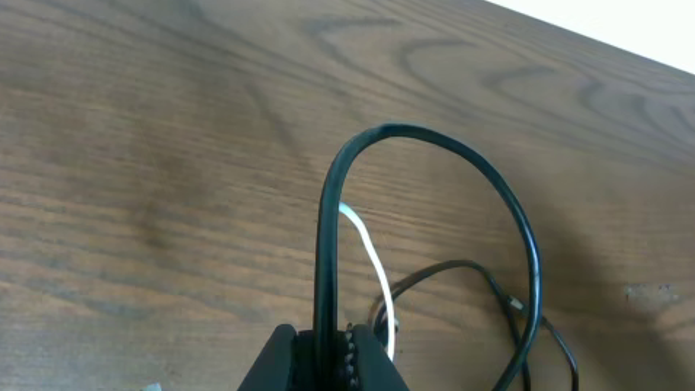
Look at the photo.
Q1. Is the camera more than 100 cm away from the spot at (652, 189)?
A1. nope

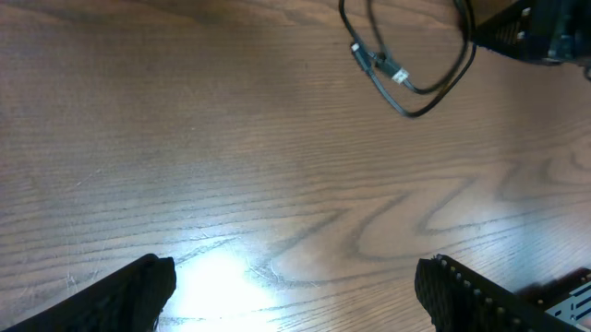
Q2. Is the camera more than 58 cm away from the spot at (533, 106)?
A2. nope

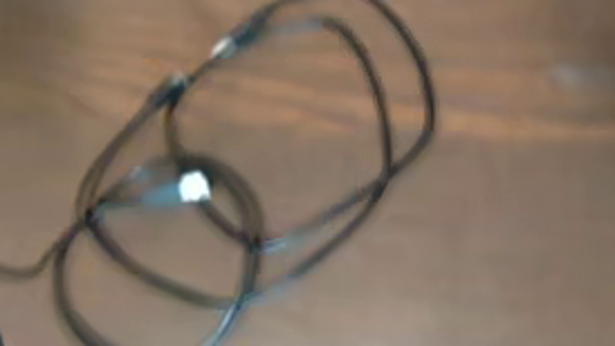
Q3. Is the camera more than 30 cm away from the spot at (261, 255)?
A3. yep

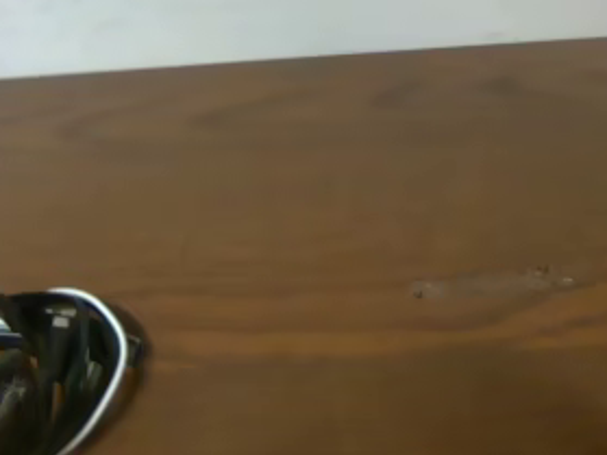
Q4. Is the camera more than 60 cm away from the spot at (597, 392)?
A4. nope

